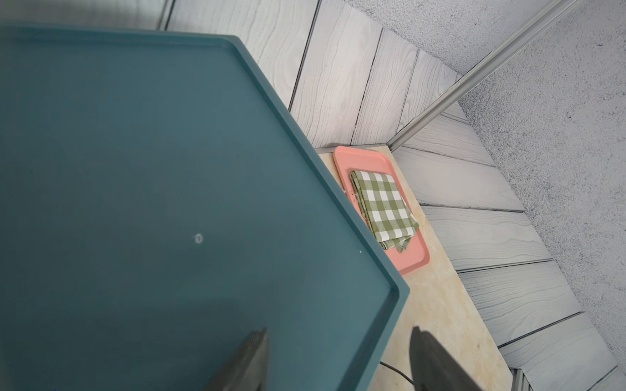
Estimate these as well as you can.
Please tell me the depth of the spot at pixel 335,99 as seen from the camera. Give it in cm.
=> 44.5 cm
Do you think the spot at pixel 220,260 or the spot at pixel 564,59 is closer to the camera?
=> the spot at pixel 220,260
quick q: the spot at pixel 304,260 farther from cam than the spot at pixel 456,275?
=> no
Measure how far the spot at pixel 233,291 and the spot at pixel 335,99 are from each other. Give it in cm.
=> 40.1 cm
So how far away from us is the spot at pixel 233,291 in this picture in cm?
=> 11.0 cm
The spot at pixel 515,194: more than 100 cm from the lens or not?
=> no
